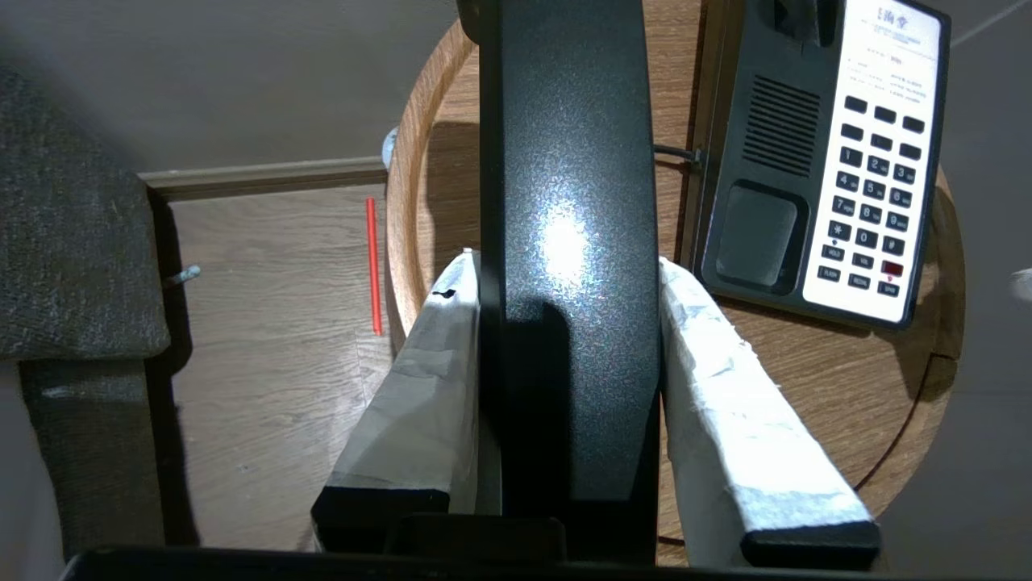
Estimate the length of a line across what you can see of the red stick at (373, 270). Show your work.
Actual size ≈ 23.8 cm
Edges: (369, 197), (377, 335)
Size in the image = √((377 − 369)² + (335 − 197)²) = 138 px
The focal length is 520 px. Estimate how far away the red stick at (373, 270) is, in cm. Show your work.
Depth = focal length × actual size / size in the image = 520 × 23.8 / 138 = 89.7 cm
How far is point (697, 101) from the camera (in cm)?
32.6
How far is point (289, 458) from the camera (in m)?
0.776
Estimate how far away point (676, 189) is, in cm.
31.5
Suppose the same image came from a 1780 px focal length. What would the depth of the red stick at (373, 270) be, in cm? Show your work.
Depth = focal length × actual size / size in the image = 1780 × 23.8 / 138 = 307.0 cm
